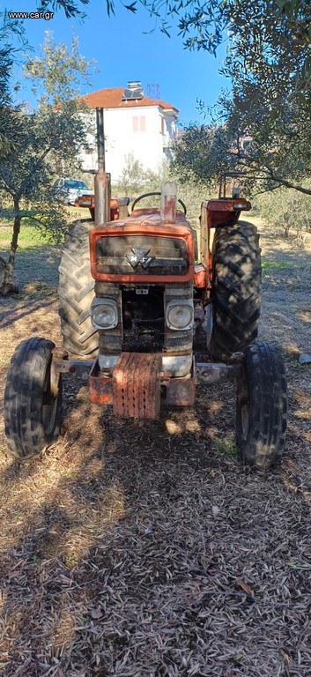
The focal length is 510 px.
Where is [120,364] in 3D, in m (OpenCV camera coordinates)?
(-0.21, 0.15, 3.01)

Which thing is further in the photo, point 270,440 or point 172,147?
point 172,147

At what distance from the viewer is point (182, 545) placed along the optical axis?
2670mm

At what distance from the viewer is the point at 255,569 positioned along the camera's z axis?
2.52 m

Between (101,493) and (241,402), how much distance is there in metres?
1.11

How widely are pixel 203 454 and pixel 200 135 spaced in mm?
5565

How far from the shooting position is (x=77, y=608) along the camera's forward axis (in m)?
2.27

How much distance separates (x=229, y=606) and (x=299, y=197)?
14.3 m

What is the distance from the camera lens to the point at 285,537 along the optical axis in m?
2.72

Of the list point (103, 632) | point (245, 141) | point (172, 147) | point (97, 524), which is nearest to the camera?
point (103, 632)

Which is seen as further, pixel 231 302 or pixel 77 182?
pixel 77 182

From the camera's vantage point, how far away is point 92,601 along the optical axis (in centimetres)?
231

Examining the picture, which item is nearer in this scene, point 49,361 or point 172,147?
point 49,361

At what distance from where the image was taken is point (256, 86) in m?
5.31

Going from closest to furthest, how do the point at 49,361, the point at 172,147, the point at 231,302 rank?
the point at 49,361, the point at 231,302, the point at 172,147

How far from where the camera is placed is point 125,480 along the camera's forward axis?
3211mm

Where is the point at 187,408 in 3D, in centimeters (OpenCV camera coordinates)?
(27, 59, 424)

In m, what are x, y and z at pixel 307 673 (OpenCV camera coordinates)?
(0.60, 1.31, 1.98)

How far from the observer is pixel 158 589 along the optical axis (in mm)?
2387

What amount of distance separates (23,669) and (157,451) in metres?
1.72

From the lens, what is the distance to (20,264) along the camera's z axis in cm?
1077

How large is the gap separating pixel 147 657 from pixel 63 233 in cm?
679

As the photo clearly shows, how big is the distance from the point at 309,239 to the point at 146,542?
13.9 metres
